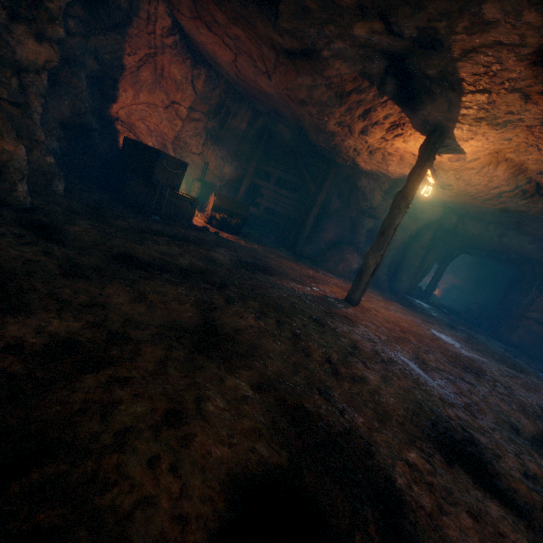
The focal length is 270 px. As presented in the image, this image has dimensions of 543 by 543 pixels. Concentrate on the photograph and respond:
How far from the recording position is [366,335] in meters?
4.82

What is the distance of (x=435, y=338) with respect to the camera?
294 inches

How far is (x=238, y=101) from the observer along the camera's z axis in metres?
11.2

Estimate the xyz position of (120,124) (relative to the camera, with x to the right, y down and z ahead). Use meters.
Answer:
(-5.24, -5.12, 9.45)

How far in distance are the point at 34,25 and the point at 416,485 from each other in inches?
314

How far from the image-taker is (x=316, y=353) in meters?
3.37

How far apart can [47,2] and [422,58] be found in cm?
622

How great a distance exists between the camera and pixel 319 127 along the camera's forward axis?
8.62m

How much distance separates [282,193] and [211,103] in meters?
4.67

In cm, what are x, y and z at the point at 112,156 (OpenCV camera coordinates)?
(-521, -377, 890)

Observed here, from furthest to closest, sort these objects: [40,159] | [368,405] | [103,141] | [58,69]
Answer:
[103,141], [58,69], [40,159], [368,405]

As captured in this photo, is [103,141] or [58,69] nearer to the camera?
[58,69]

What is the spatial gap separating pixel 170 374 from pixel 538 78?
21.5 feet

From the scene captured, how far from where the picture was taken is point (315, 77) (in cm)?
624

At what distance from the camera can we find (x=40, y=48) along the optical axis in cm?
479

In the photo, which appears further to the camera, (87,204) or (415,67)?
(87,204)

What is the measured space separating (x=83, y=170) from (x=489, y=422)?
430 inches

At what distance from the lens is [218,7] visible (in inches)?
221

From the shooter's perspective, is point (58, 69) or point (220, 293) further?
point (58, 69)

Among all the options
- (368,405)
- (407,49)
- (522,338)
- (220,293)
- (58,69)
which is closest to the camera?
(368,405)

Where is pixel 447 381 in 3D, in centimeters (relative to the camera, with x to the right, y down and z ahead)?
(292, 182, 450)

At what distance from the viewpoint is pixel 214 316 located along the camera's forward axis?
10.6 ft

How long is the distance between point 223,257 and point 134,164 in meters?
4.49
